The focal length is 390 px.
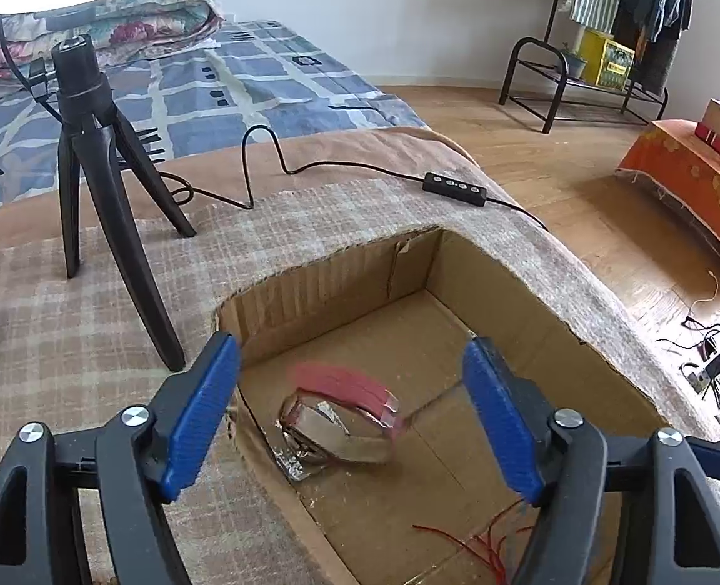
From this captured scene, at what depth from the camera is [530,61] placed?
1.540 m

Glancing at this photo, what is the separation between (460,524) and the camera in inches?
6.94

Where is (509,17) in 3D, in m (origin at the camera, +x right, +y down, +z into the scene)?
(0.796, -1.379, 1.506)

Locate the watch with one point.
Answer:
[340, 417]

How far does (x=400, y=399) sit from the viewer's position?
0.737ft

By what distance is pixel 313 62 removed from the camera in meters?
0.756

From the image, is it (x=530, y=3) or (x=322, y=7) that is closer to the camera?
(x=322, y=7)

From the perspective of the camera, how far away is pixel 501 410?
0.088m

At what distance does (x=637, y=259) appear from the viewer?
0.939 meters

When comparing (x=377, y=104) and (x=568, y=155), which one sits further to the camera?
(x=568, y=155)

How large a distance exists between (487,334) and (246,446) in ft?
0.570

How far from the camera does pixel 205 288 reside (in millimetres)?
270

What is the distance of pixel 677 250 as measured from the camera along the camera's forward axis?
1004mm

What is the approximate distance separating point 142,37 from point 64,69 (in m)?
0.813

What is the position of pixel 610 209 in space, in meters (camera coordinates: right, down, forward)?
(0.869, -0.254, 1.107)

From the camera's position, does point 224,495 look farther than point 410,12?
No

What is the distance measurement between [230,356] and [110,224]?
13.3cm

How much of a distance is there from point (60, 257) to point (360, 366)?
272mm

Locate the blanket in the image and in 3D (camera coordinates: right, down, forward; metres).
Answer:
[33, 334], at (-0.241, 0.042, 0.210)
